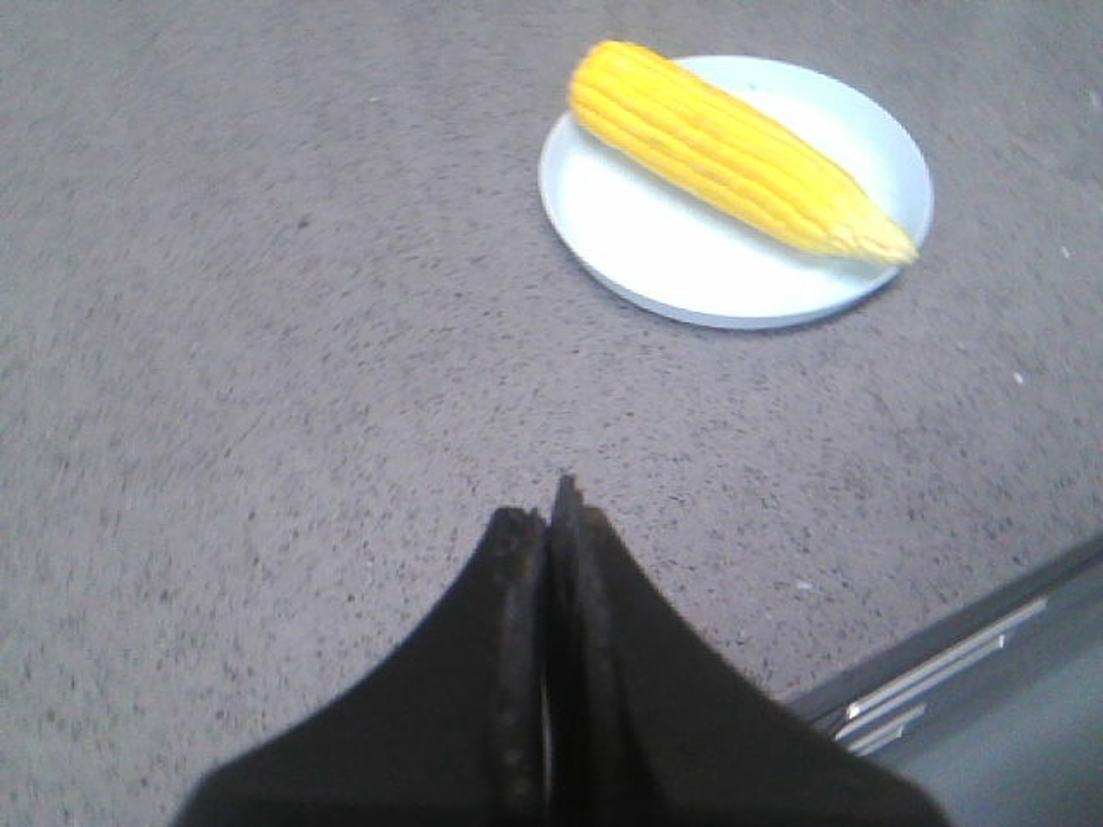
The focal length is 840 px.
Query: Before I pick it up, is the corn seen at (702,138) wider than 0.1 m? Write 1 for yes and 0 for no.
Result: 0
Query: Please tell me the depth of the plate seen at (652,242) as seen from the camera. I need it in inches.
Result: Roughly 15.7 in.
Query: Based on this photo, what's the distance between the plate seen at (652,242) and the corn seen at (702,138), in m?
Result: Roughly 0.051 m.
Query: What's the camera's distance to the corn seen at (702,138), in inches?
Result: Roughly 15.0 in.
